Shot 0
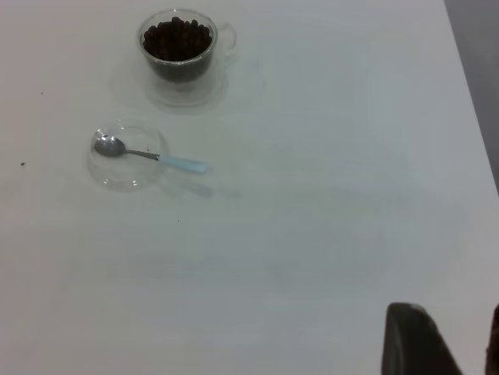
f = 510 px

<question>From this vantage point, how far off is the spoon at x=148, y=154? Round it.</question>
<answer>~57 centimeters</answer>
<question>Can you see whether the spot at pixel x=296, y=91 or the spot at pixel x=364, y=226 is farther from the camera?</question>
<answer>the spot at pixel x=296, y=91</answer>
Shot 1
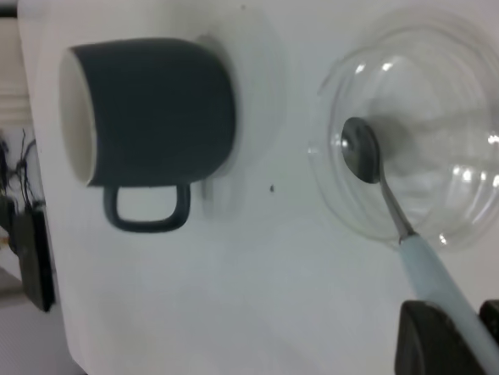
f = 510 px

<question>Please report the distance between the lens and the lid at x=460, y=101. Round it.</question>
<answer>~19 centimeters</answer>
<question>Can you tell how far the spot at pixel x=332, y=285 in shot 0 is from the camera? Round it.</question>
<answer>~49 centimeters</answer>
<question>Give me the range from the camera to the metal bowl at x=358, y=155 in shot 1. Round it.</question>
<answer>~22 centimeters</answer>
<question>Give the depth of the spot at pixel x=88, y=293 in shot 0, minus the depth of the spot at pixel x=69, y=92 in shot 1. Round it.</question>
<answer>17 centimeters</answer>
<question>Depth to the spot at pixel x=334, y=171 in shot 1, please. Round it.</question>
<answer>~25 centimeters</answer>
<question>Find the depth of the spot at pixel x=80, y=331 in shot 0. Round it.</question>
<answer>~47 centimeters</answer>
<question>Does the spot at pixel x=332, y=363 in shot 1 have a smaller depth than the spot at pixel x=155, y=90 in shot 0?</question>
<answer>yes</answer>
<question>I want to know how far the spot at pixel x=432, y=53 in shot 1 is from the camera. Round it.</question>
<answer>~19 centimeters</answer>
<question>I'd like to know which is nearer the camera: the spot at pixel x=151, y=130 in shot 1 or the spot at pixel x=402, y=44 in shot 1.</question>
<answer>the spot at pixel x=402, y=44 in shot 1</answer>
